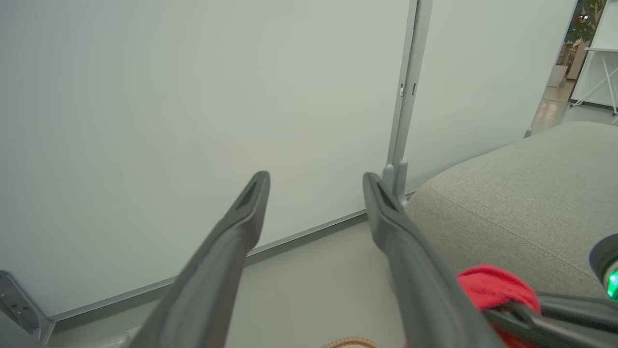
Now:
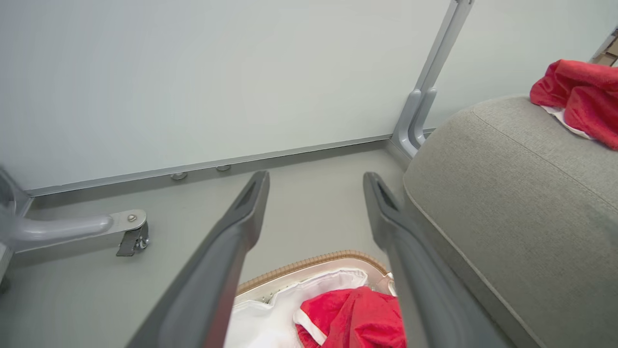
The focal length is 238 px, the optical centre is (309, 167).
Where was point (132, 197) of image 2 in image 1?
[144, 308]
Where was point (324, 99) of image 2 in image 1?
[308, 190]
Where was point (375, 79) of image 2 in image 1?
[349, 165]
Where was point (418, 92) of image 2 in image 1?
[390, 166]
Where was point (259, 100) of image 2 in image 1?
hidden
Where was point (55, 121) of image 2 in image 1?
[81, 252]
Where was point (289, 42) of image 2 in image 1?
[271, 155]
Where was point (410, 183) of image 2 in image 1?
hidden
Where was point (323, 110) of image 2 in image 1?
[309, 198]
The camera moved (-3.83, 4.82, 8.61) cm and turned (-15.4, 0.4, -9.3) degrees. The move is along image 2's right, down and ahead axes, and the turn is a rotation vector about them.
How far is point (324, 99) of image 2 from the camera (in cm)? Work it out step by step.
In image 1: (308, 190)
Lens distortion: small
Without the rotation = (308, 190) rotated by (15.4, -0.4, 9.3) degrees = (308, 125)
Shift in y = 125 − 99 = 26 px
Pixels from centre = 125 − 167 = -42 px
Depth = (focal length × move down − pixels from centre × move ahead) ÷ shift = (238 × 4.82 − (-42) × 8.61) ÷ 26 = (1147.16 − (-361.62)) ÷ 26 = 1508.78 ÷ 26 = 58.0 cm
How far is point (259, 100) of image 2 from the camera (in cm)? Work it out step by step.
In image 1: hidden, so can't triangulate
Depth ≈ 51.0 cm
